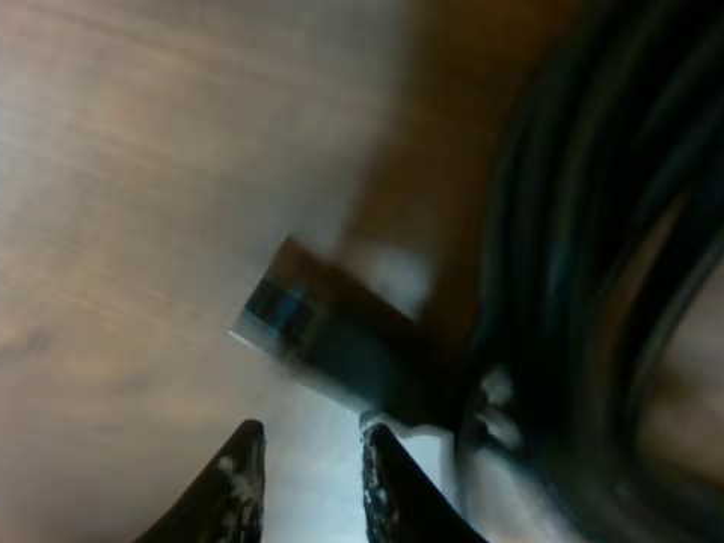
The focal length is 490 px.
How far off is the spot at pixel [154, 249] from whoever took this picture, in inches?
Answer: Around 3.8 inches.
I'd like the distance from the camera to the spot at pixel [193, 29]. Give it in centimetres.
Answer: Around 7.1 centimetres.
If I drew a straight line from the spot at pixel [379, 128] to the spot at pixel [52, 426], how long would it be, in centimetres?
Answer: Around 14.4 centimetres.
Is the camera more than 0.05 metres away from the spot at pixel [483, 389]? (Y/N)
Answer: Y.
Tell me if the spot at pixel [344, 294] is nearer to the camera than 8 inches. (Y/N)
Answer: Y.
